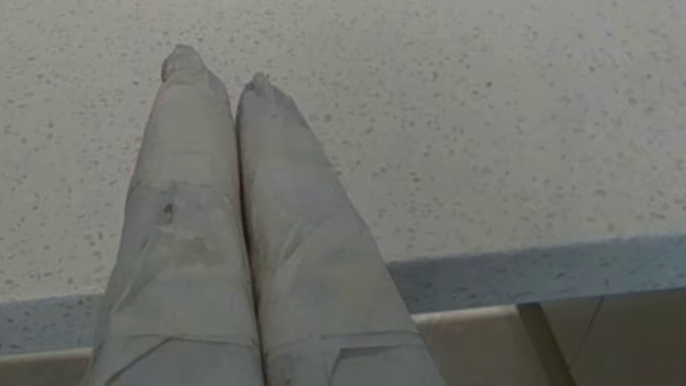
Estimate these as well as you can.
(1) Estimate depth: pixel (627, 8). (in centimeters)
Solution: The camera is 42.1 centimeters from pixel (627, 8).
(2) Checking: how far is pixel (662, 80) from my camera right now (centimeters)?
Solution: Approximately 38.5 centimeters.
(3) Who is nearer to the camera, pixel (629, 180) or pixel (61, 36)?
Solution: It looks like pixel (629, 180) is nearer.
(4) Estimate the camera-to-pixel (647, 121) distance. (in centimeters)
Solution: 36.7 centimeters, roughly.
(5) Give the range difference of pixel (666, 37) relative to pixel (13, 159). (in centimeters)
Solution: Looks like 6.8 centimeters.
